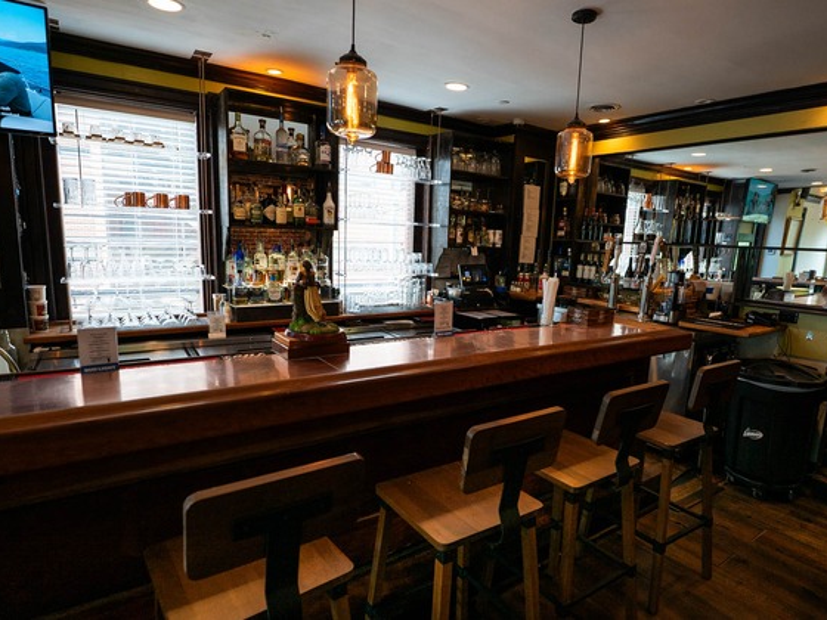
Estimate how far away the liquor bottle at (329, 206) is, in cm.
416.4
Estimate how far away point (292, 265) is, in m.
4.129
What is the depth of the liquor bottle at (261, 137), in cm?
385.5
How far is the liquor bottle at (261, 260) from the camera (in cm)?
405.5
